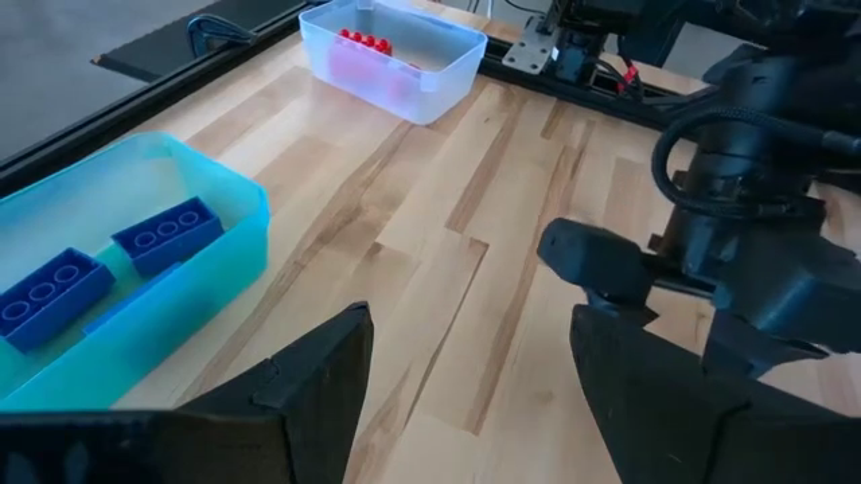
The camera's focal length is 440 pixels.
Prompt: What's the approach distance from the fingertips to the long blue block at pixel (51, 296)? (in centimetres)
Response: approx. 14.5 cm

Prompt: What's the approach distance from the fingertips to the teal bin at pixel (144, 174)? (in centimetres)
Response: approx. 23.0 cm

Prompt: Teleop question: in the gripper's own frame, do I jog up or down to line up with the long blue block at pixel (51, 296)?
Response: down

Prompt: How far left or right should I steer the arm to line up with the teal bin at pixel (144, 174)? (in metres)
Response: 0.231 m to the left

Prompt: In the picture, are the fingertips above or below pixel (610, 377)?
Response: above

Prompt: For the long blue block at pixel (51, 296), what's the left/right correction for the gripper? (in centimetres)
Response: 25.0 cm to the left

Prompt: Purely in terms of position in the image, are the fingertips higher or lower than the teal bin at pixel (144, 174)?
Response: lower

